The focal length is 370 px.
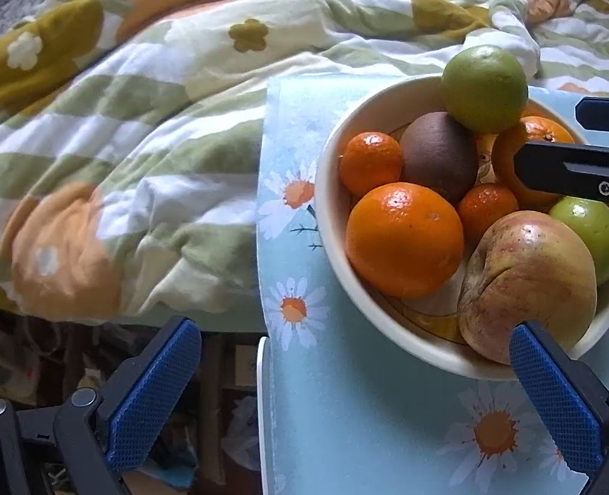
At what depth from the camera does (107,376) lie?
0.608m

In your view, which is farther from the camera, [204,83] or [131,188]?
[204,83]

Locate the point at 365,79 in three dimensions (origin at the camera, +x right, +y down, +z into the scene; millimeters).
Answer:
(47, -136, 273)

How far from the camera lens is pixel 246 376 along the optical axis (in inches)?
27.13

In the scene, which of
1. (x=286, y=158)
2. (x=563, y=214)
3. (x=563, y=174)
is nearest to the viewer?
(x=563, y=174)

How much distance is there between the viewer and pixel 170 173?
0.428 m

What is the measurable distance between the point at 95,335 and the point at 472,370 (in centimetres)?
69.5

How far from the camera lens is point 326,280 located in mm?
204

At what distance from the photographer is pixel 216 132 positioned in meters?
0.432

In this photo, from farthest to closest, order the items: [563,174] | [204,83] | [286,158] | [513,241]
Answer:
[204,83]
[286,158]
[513,241]
[563,174]

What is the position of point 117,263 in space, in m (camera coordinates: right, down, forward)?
(-0.241, 0.024, 0.429)

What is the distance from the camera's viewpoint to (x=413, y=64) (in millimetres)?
520

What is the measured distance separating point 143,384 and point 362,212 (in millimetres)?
121

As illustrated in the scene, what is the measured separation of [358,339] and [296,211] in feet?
0.276

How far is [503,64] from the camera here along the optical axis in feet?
0.526

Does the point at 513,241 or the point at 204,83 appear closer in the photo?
the point at 513,241

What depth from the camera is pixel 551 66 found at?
539 millimetres

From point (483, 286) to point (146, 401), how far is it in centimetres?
12.7

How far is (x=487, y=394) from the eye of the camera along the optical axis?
172 millimetres

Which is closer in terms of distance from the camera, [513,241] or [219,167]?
[513,241]

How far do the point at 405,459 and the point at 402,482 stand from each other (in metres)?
0.013

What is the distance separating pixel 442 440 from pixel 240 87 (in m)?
0.532

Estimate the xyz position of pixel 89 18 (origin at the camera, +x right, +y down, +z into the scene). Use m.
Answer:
(-0.409, -0.392, 0.484)
